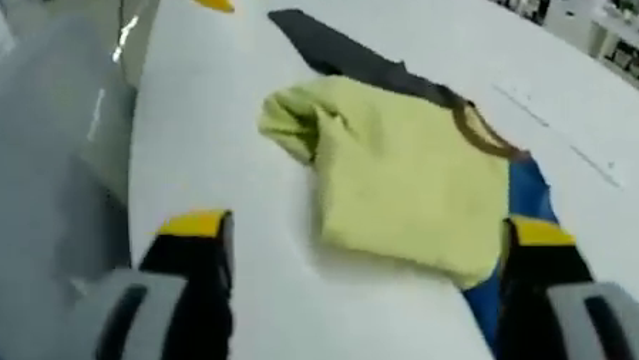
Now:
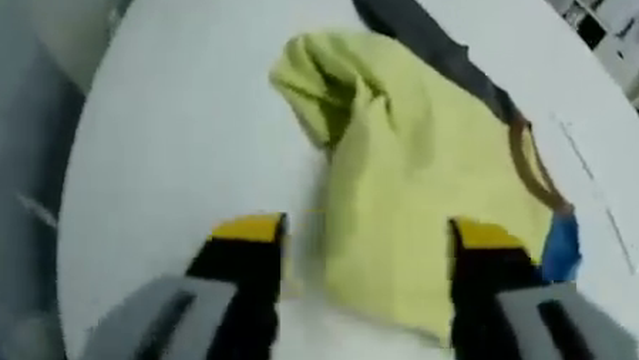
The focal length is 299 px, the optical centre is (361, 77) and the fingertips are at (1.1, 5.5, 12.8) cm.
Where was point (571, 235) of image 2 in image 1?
[533, 173]
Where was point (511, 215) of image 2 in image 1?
[473, 173]
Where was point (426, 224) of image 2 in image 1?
[399, 193]
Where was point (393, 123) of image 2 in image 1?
[352, 132]
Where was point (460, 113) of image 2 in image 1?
[406, 111]
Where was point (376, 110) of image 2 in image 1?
[336, 127]
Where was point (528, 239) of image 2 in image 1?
[490, 185]
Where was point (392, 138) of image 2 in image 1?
[354, 143]
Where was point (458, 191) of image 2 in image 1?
[420, 165]
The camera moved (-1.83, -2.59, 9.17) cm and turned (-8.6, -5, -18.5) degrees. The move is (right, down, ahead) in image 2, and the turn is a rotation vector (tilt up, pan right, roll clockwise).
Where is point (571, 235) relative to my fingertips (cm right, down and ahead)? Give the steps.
Same point in image 1: (533, 173)
Lens distortion: too large to triangulate
Depth by eye ≈ 21.8 cm
Right of the camera ≈ 21.5 cm
Down from the camera ≈ 16.3 cm
Offset = (right, down, depth) − fingertips = (21.5, 16.3, 21.8) − (1.1, 5.5, 12.8) = (20.4, 10.8, 9.0) cm
Between the fingers? no
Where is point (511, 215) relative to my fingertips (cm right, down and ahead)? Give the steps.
Same point in image 1: (473, 173)
Lens distortion: too large to triangulate
Depth by eye ≈ 21.8 cm
Right of the camera ≈ 13.1 cm
Down from the camera ≈ 12.1 cm
Offset = (right, down, depth) − fingertips = (13.1, 12.1, 21.8) − (1.1, 5.5, 12.8) = (12.0, 6.6, 9.0) cm
Between the fingers? no
